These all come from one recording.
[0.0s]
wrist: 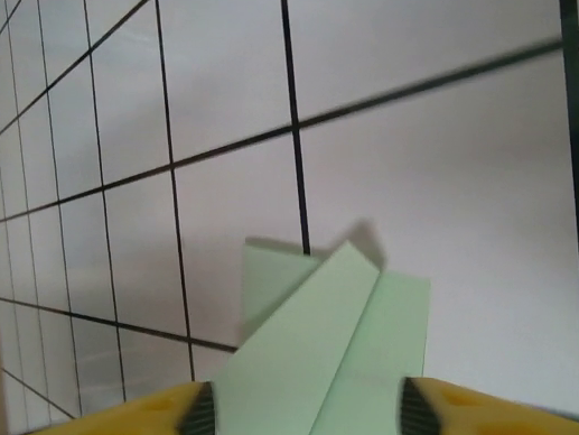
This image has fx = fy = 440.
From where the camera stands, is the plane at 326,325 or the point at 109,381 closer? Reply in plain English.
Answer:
Between the plane at 326,325 and the point at 109,381, the one that comes first in depth is the plane at 326,325.
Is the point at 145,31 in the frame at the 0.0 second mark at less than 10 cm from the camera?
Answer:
No
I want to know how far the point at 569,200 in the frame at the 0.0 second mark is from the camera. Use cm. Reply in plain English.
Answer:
The camera sees the point at 569,200 in the frame at the 0.0 second mark at a depth of 11.4 cm.
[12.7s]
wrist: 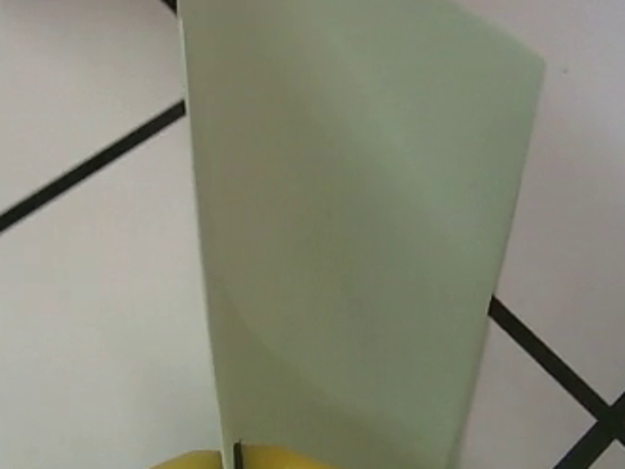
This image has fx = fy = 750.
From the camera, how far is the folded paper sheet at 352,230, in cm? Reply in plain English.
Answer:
The folded paper sheet at 352,230 lies at roughly 14.6 cm from the camera.
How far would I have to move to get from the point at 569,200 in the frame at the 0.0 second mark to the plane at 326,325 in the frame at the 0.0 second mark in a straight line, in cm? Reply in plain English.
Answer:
The direct distance between the point at 569,200 in the frame at the 0.0 second mark and the plane at 326,325 in the frame at the 0.0 second mark works out to 9.8 cm.
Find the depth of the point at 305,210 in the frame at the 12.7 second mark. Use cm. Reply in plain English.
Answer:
The distance from the camera to the point at 305,210 in the frame at the 12.7 second mark is 14.7 cm.
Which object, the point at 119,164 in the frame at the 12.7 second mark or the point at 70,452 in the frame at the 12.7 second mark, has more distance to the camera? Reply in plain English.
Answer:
Depth comparison of the point at 119,164 in the frame at the 12.7 second mark and the point at 70,452 in the frame at the 12.7 second mark: the farther is the point at 119,164 in the frame at the 12.7 second mark.
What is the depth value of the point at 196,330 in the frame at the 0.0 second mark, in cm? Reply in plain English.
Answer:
The point at 196,330 in the frame at the 0.0 second mark lies at roughly 24.7 cm from the camera.
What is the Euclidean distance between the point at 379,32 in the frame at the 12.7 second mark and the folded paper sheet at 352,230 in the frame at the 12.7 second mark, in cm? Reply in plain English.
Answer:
The point at 379,32 in the frame at the 12.7 second mark and the folded paper sheet at 352,230 in the frame at the 12.7 second mark are 5.2 cm apart.
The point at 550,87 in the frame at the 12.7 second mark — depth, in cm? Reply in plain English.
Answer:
In camera coordinates, the point at 550,87 in the frame at the 12.7 second mark has a depth of 17.3 cm.
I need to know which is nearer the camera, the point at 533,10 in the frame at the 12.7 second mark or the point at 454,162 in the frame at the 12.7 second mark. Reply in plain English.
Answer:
Of the point at 533,10 in the frame at the 12.7 second mark and the point at 454,162 in the frame at the 12.7 second mark, the one in front from the camera's view is the point at 454,162 in the frame at the 12.7 second mark.
